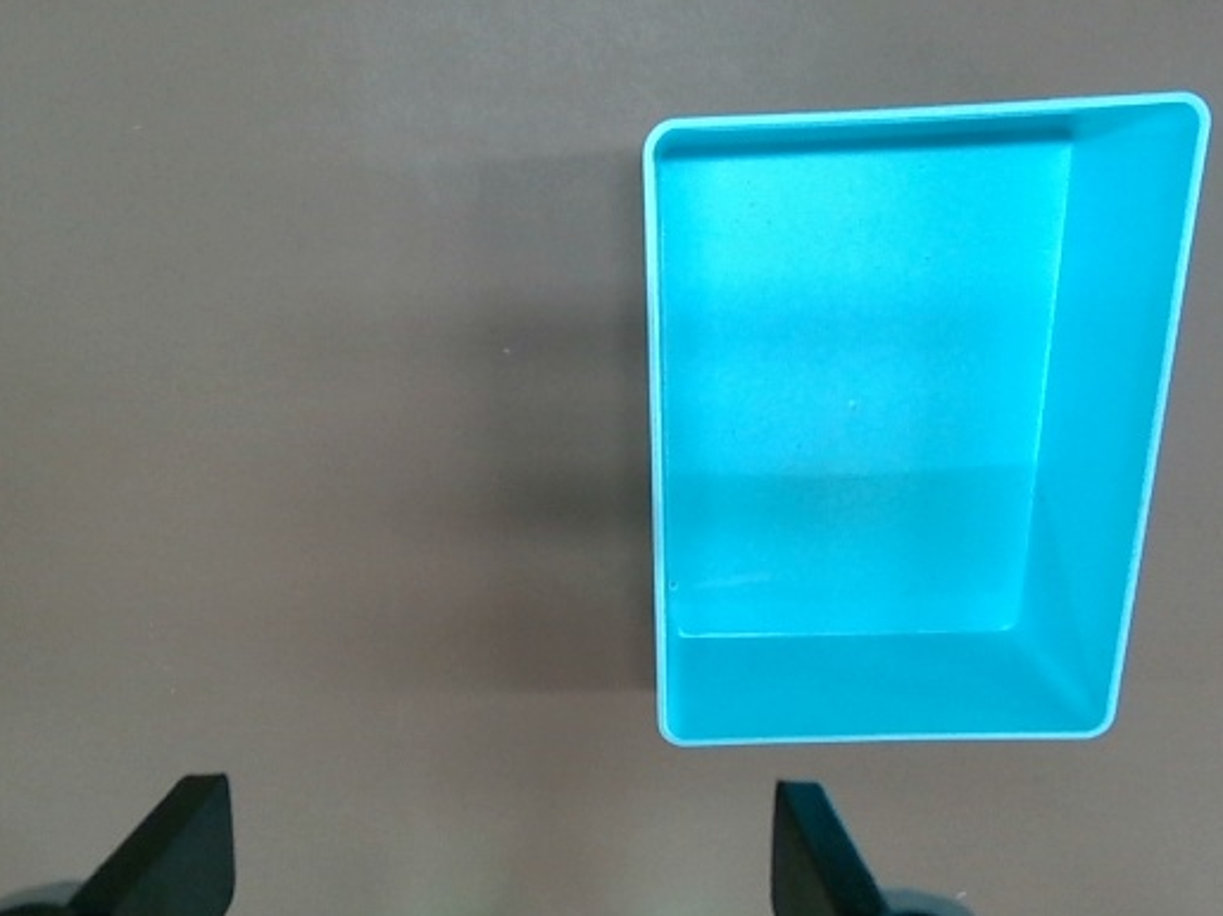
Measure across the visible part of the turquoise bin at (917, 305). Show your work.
True size ≈ 25.9 cm
Edges: (652, 424), (1161, 414)
Size in pixels = √((1161 − 652)² + (424 − 414)²) = 509 px
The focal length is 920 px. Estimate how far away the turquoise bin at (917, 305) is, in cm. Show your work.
Distance from the camera = focal length × true size / size in pixels = 920 × 25.9 / 509 = 46.8 cm
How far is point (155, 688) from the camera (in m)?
0.62
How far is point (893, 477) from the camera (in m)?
0.55
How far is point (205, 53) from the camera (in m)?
0.49
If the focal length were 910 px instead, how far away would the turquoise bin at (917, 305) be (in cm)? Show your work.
Distance from the camera = focal length × true size / size in pixels = 910 × 25.9 / 509 = 46.3 cm
